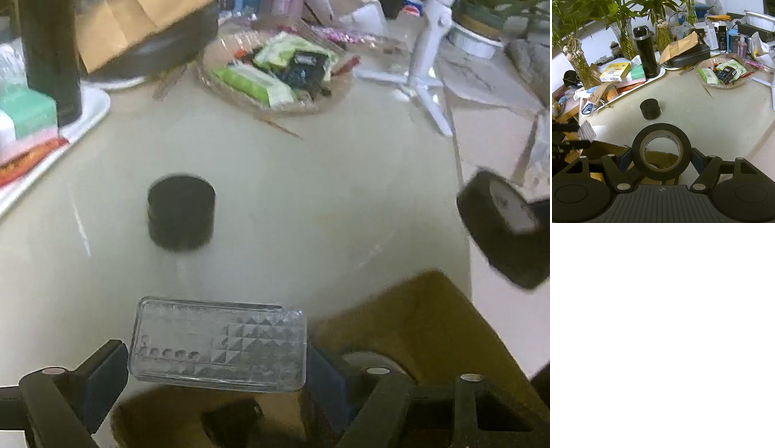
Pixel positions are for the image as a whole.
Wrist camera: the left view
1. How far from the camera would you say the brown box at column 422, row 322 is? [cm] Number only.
30.3
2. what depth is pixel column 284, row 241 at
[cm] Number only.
38.7
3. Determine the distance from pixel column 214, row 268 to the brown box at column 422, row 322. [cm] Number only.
17.4
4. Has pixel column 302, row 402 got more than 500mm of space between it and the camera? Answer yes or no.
no
